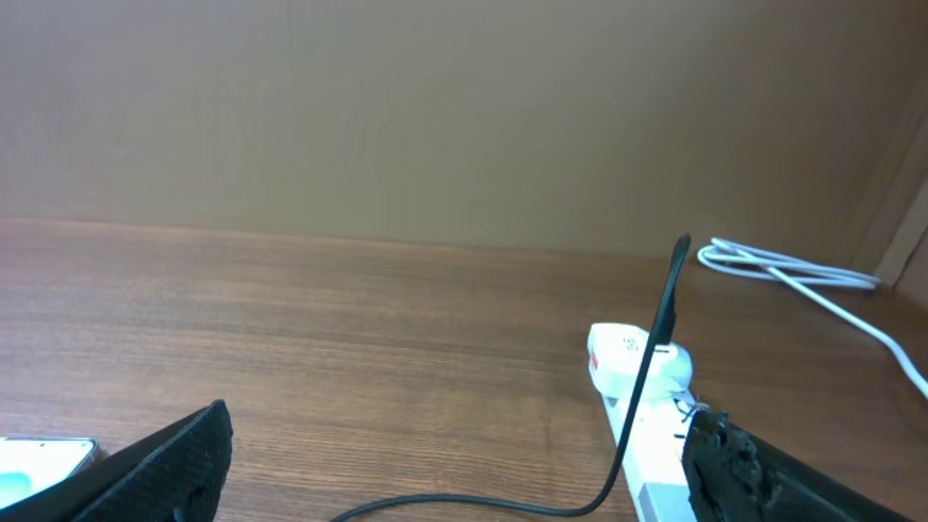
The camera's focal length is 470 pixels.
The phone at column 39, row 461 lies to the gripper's left.
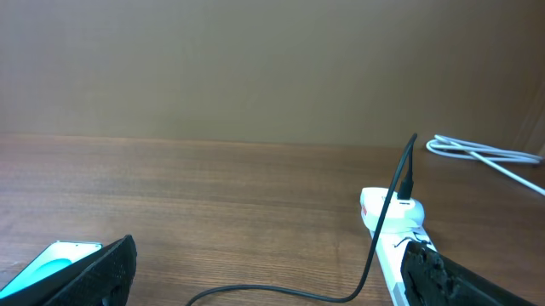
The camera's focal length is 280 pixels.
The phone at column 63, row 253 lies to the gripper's left.
